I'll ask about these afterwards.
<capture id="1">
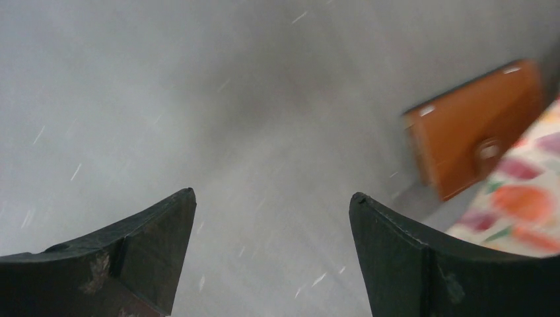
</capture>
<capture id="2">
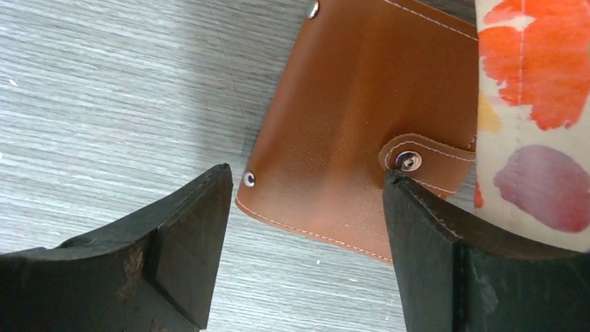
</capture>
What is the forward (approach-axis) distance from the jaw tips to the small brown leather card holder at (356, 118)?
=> About 0.4 in
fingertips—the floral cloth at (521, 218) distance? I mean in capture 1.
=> About 6.0 in
